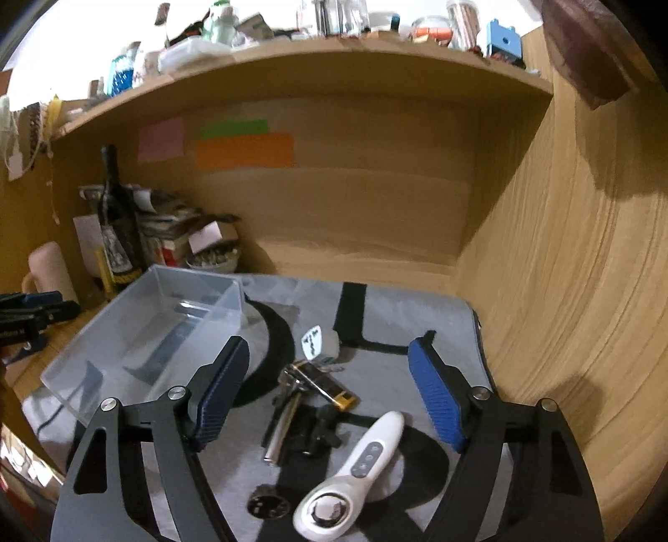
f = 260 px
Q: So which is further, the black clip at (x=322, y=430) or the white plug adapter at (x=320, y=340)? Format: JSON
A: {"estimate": "white plug adapter"}
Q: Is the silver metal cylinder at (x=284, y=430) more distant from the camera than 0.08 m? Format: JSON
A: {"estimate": true}
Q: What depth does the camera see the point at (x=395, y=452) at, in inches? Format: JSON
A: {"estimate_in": 7.8}
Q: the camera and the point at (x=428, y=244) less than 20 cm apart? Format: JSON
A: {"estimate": false}
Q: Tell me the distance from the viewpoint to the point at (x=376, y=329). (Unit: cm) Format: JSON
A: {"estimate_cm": 36.1}
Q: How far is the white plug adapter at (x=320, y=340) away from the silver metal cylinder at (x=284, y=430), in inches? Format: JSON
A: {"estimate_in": 4.4}
